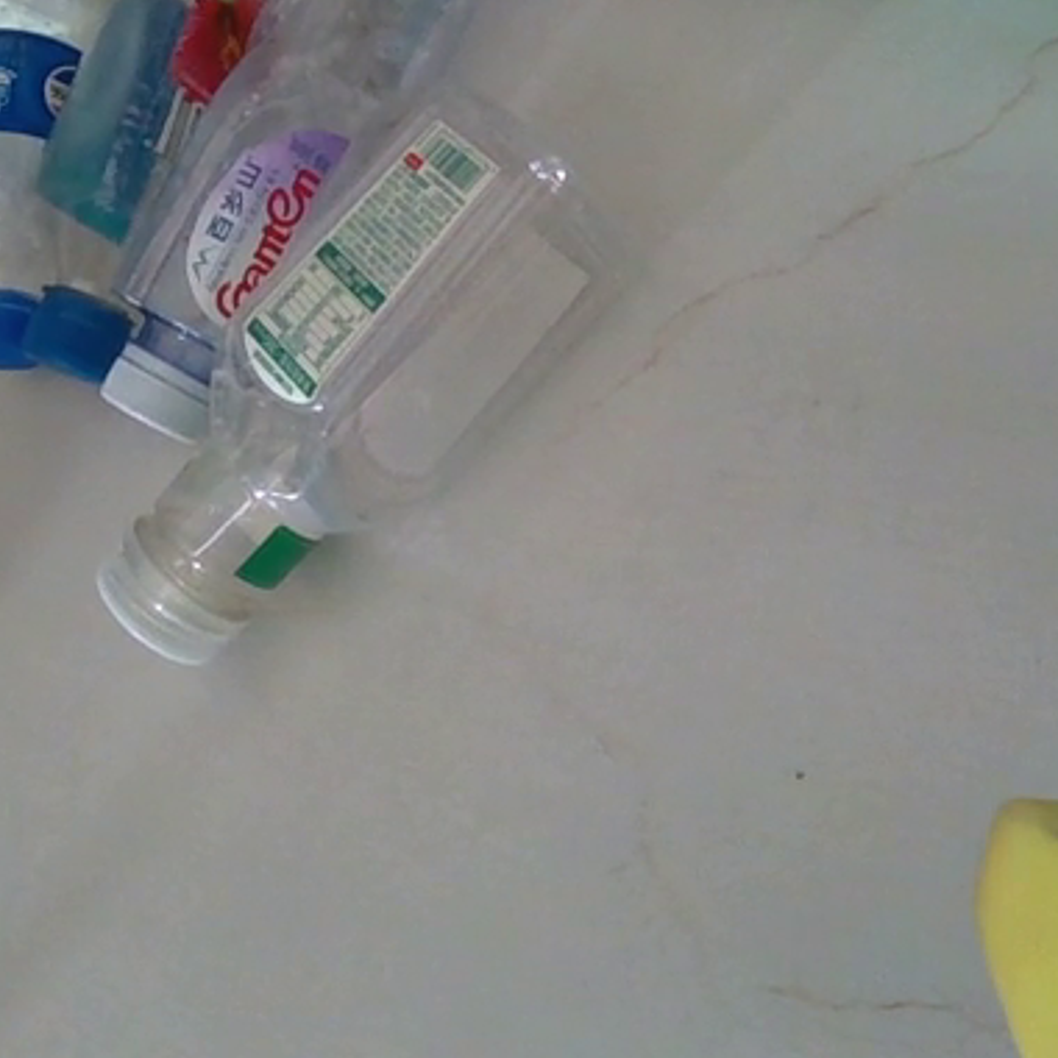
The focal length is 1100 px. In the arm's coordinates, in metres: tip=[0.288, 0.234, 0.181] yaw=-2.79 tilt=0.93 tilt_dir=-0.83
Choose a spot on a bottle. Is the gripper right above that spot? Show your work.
Bottle: pixel (449, 271)
Spot straight below the gripper: (790, 869)
Gap right in the image ~ -0.053 m
Gap up in the image ~ 0.129 m
Image right, in the arm's axes = (cos(yaw), sin(yaw)) = (cos(-2.79), sin(-2.79)) = (-0.939, -0.344)
Image up, in the arm's axes = (-sin(yaw), cos(yaw)) = (0.344, -0.939)
Move = gap right * image right + gap up * image up = -0.053 * (-0.939, -0.344) + 0.129 * (0.344, -0.939) = (0.094, -0.103) m
Target = tip + move = (0.288, 0.234) + (0.094, -0.103) = (0.382, 0.131) m
Distance to move = sqrt(0.094**2 + (-0.103)**2) = 0.139 m
Lined up (within 0.02 m)? 0.139 >= 0.02, so no
